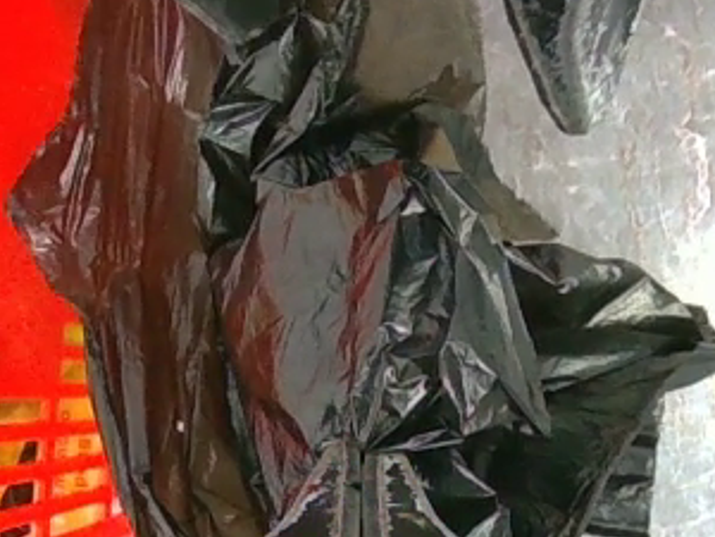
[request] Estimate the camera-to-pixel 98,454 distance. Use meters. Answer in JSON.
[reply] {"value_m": 0.383}
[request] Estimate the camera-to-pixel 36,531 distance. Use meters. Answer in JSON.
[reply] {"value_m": 0.340}
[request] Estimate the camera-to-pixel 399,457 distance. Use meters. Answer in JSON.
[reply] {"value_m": 0.134}
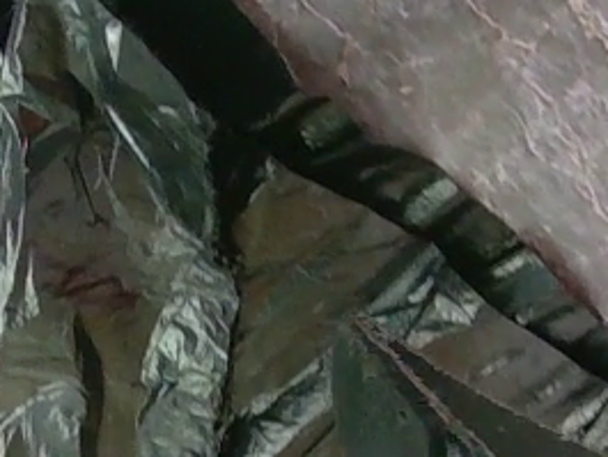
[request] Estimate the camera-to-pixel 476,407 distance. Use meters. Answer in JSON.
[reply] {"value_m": 0.105}
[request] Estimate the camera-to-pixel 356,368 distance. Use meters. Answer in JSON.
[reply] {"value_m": 0.131}
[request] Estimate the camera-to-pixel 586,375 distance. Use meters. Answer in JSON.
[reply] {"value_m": 0.198}
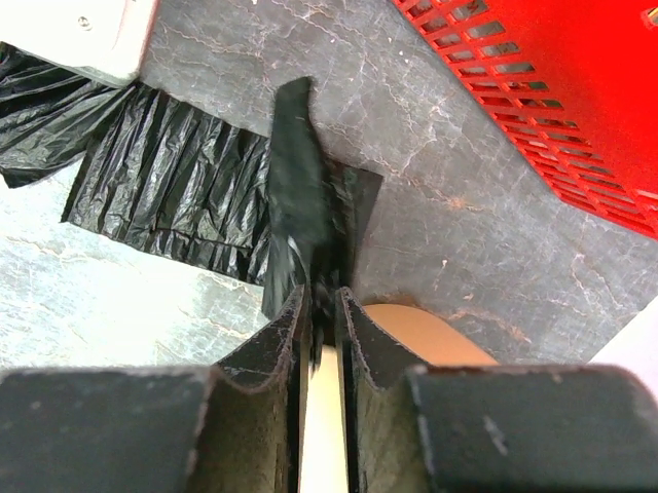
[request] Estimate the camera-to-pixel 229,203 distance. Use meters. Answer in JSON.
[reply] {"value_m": 0.318}
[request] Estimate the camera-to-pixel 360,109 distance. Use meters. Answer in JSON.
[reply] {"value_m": 0.320}
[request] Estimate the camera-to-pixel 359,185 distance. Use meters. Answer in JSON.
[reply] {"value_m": 0.334}
